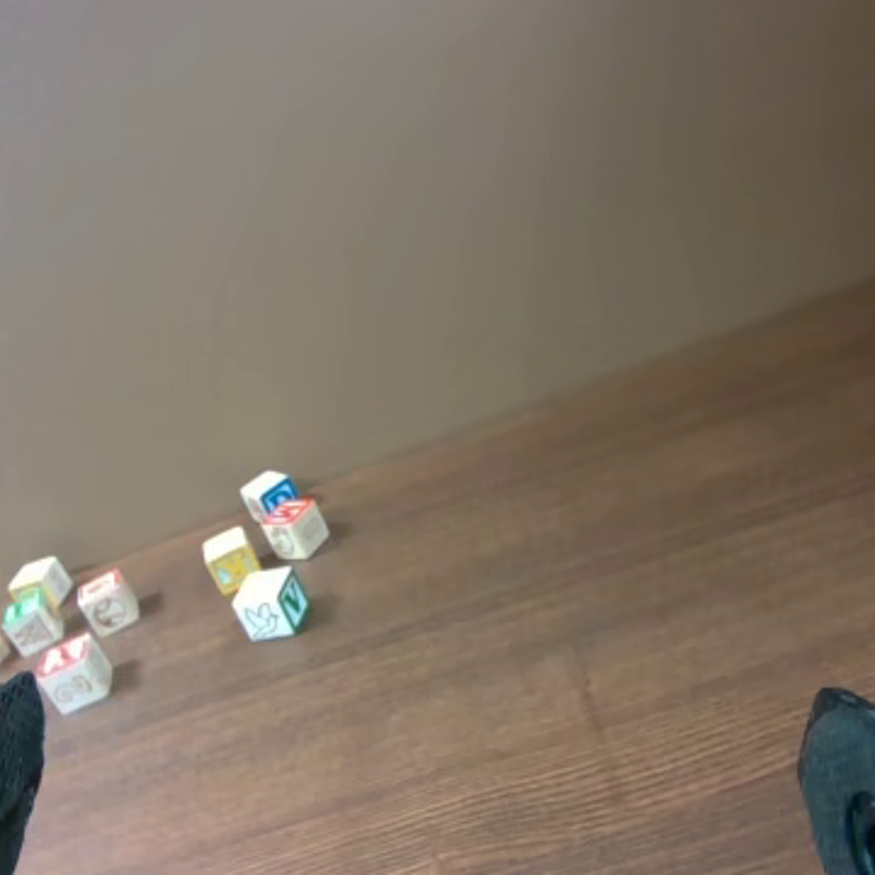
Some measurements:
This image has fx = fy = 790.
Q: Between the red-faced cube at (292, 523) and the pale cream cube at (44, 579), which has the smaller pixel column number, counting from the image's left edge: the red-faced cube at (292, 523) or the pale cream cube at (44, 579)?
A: the pale cream cube
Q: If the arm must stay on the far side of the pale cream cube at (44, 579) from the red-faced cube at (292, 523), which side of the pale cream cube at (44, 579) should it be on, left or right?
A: left
